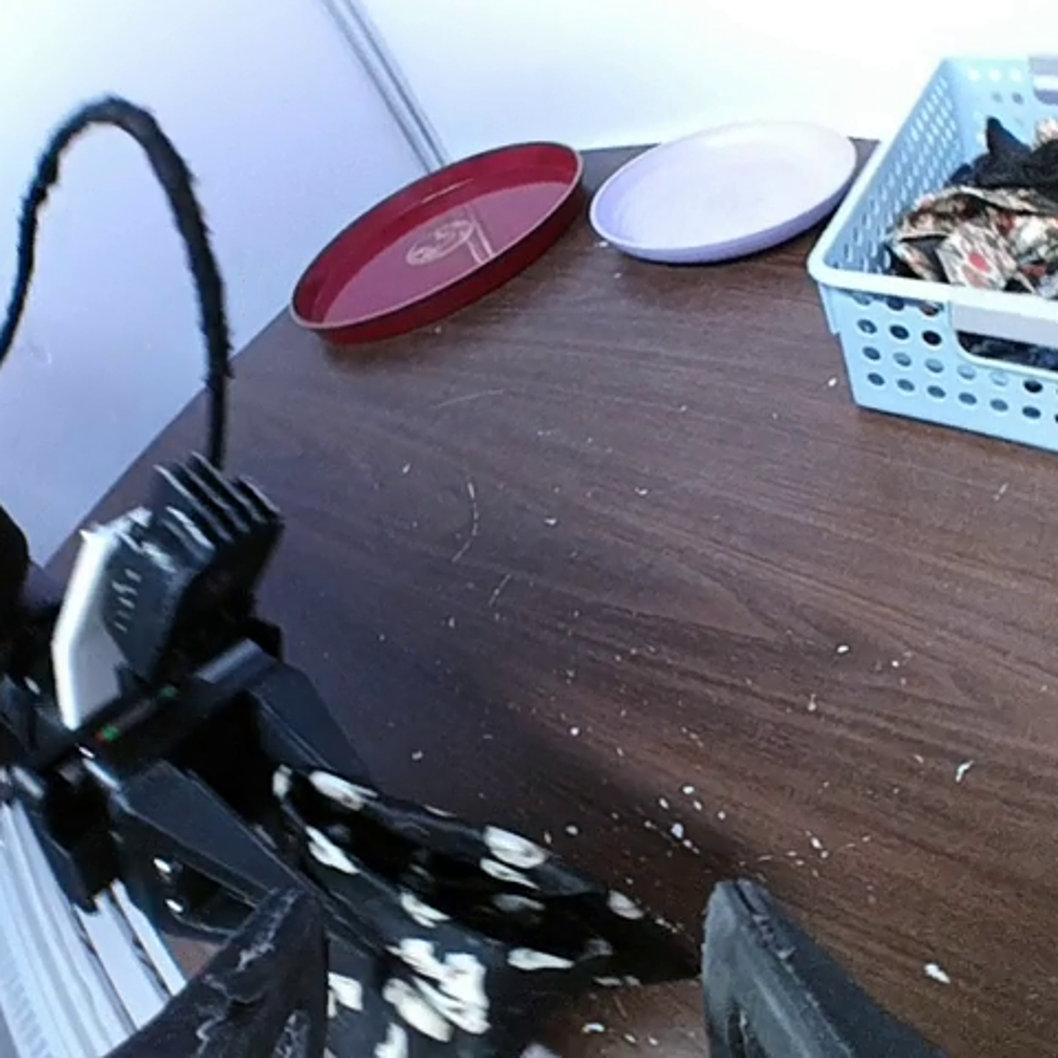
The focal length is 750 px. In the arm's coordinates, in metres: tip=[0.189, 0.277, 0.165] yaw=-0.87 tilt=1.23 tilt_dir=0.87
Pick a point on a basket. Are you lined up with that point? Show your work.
Basket: pixel (895, 325)
Where the gripper would land if it went straight down: (738, 1015)
Error right in the picture ≈ 0.132 m
Error up in the picture ≈ 0.223 m
Picture right, in the arm's axes = (cos(yaw), sin(yaw)) = (cos(-0.87), sin(-0.87)) = (0.645, -0.764)
Picture up, in the arm's axes = (-sin(yaw), cos(yaw)) = (0.764, 0.645)
Move = error right × picture right + error up × picture up = 0.132 × (0.645, -0.764) + 0.223 × (0.764, 0.645) = (0.256, 0.043) m
New position = tip + move = (0.189, 0.277) + (0.256, 0.043) = (0.445, 0.320) m
Distance to move = √(0.256² + 0.043²) = 0.260 m
Lined up (within 0.02 m)? 0.260 ≥ 0.02, so no
